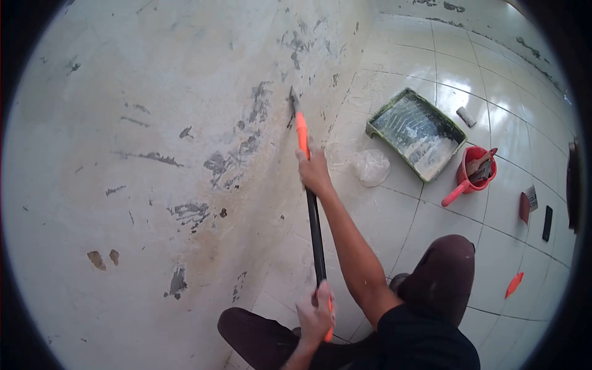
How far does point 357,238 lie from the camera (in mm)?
366

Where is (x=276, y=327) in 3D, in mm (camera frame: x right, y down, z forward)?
(-40, 366, 390)

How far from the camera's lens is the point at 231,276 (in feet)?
1.871

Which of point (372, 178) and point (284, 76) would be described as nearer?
point (284, 76)

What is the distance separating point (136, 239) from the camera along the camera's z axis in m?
0.281

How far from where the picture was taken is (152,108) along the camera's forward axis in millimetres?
245

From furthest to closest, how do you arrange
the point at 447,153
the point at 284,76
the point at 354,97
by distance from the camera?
the point at 354,97, the point at 447,153, the point at 284,76

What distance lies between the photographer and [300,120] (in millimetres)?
518

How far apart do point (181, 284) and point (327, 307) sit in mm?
384

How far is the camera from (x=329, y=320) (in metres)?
0.278

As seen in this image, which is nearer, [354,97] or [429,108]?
[429,108]

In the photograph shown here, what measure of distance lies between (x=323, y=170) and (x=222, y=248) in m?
0.356

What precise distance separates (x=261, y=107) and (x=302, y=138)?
0.135 meters

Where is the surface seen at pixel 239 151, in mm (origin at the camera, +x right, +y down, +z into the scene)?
(-131, -84, 452)

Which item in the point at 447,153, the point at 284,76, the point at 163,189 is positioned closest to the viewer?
the point at 163,189

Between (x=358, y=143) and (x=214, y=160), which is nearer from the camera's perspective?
(x=214, y=160)

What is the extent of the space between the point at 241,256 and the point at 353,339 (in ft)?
1.795

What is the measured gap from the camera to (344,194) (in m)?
0.716

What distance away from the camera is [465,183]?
1.300 feet

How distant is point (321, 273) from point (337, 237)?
0.084 metres

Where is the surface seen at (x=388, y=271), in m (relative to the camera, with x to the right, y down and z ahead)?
(0.334, 0.298, 0.550)

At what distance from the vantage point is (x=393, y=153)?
25.62 inches

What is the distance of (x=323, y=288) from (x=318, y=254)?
72mm
